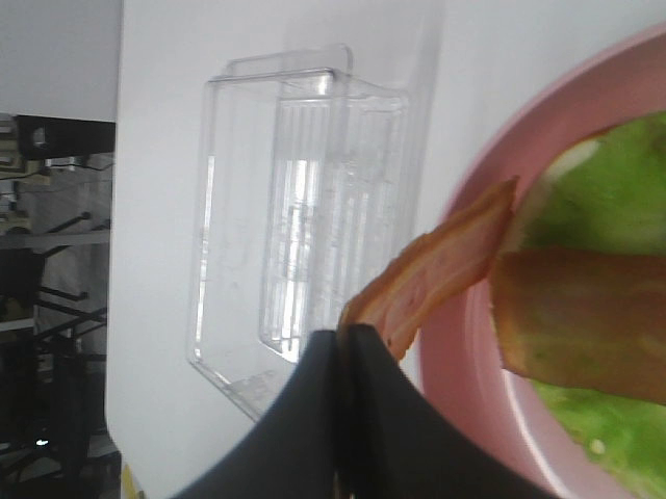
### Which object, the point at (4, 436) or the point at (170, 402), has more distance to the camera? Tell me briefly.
the point at (4, 436)

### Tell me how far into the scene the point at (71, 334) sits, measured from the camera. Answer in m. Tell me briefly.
Estimated at 2.40 metres.

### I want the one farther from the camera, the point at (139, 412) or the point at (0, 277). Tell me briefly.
The point at (0, 277) is further.

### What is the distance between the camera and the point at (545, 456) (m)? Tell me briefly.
I'd say 0.20 metres.

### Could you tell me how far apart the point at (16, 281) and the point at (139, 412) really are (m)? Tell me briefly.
About 2.69 metres apart.

